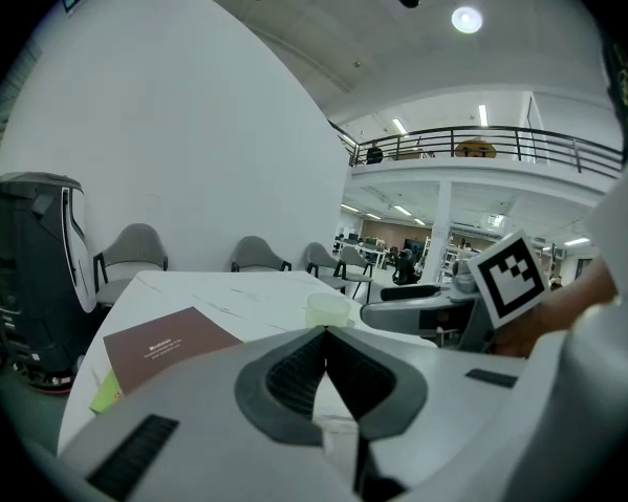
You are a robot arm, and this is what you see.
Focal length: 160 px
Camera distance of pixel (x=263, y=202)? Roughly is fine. Approx. 1.4 metres.
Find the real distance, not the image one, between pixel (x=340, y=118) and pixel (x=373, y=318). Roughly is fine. Approx. 7.2 metres.
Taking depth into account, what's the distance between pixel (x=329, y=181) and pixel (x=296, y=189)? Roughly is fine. Approx. 0.5 metres.
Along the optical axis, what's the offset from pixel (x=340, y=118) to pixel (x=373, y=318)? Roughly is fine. Approx. -4.9 metres.
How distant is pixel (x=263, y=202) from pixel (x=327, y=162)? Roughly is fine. Approx. 0.9 metres.
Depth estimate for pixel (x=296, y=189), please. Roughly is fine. Approx. 1.6 metres.
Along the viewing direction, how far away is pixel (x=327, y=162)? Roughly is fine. Approx. 1.7 metres.
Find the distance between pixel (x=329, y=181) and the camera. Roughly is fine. Approx. 1.8 metres.
